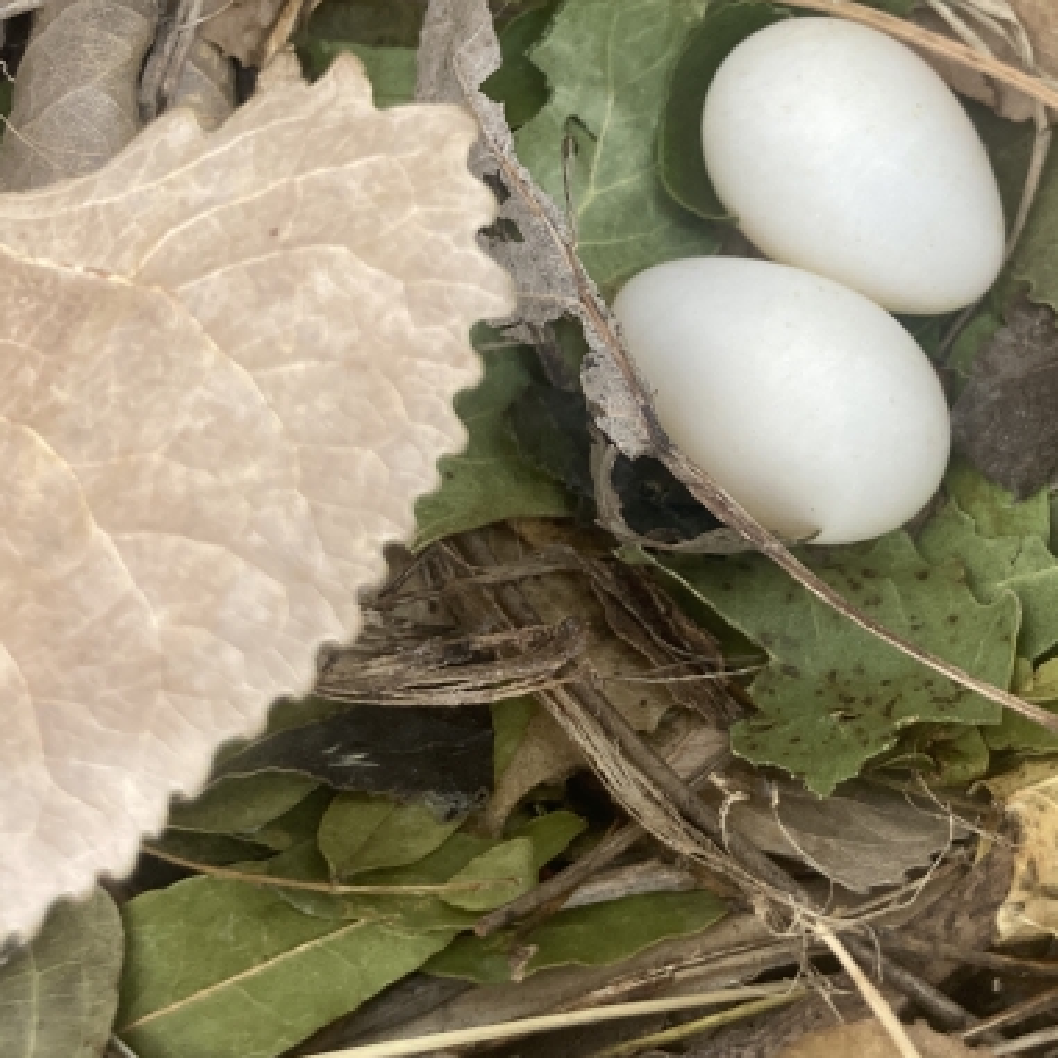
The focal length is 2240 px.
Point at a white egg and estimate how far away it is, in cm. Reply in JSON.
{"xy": [790, 395], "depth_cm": 14.6}
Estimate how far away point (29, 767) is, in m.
0.113
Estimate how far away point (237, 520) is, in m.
0.116
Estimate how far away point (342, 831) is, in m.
0.145
